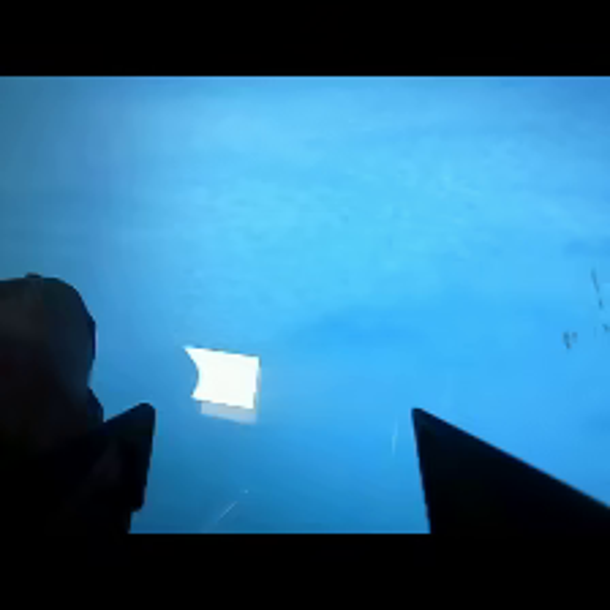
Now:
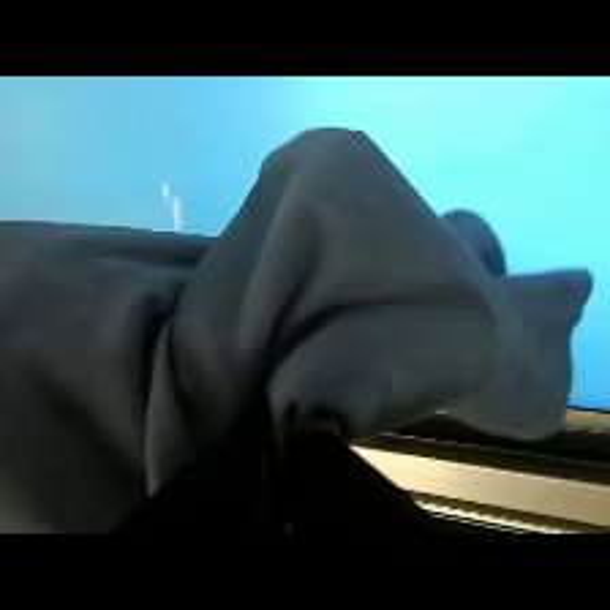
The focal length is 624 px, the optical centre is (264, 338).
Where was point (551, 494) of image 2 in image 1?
out of view
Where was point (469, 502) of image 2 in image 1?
out of view
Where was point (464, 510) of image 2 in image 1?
out of view
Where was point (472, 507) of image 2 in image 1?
out of view
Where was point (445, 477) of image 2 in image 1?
out of view
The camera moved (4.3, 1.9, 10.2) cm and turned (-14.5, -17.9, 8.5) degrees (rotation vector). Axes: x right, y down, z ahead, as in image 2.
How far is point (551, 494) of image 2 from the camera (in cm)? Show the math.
In image 1: out of view, so can't triangulate
Depth ≈ 36.4 cm
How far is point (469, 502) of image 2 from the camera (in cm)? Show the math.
In image 1: out of view, so can't triangulate
Depth ≈ 38.8 cm
